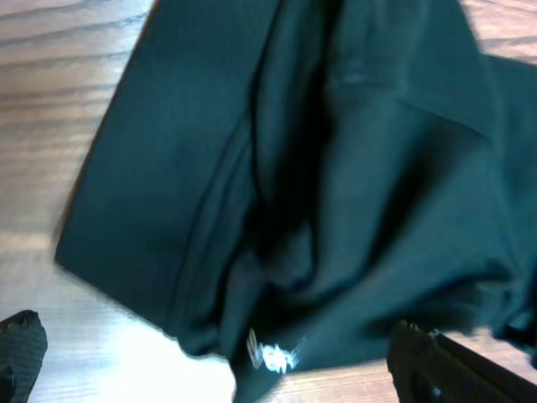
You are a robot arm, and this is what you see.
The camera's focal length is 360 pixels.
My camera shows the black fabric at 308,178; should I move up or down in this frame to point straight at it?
Should be up.

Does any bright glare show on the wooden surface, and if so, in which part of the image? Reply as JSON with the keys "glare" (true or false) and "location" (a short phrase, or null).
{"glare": true, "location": "lower left"}

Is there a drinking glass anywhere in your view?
No, there isn't

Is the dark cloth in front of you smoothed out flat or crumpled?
Crumpled

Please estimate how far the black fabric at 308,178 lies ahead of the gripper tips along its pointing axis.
6.9 cm ahead.

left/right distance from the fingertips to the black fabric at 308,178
Best guess: 3.8 cm to the right.

